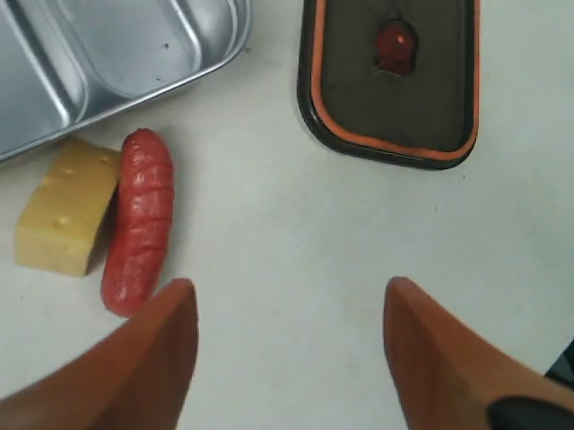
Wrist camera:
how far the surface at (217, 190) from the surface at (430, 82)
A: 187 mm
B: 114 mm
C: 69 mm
A

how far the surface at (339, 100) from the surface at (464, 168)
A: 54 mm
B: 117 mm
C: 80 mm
B

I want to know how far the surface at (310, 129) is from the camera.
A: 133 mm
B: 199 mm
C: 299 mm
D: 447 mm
C

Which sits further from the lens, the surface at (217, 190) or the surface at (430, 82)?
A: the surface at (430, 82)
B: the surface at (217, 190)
A

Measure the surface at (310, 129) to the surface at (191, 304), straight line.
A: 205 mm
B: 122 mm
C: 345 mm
A

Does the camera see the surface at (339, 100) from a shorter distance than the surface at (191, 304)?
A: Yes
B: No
B

